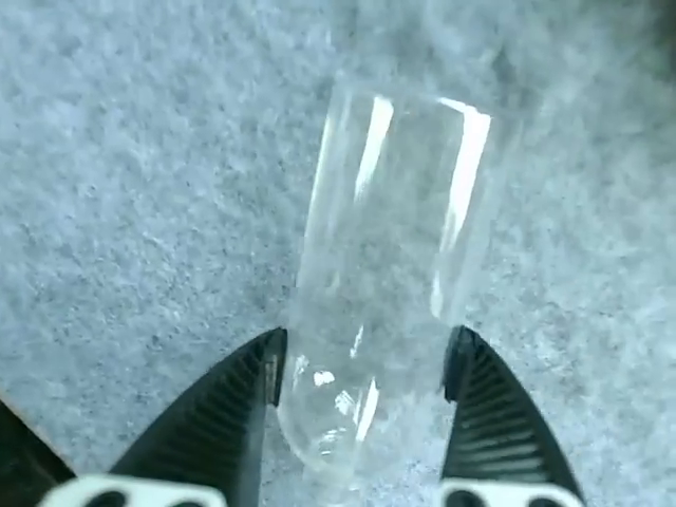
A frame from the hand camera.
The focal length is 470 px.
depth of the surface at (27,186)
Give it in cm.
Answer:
13.0 cm.
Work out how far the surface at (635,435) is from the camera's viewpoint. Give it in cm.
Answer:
15.2 cm.
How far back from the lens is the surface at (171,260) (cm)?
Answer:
13.6 cm.
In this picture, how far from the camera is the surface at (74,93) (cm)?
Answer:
12.3 cm.
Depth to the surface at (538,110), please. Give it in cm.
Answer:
12.3 cm.
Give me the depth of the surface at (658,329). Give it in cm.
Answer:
14.1 cm.
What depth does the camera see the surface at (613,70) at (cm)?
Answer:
12.0 cm.
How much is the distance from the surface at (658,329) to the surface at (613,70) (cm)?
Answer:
7.6 cm.
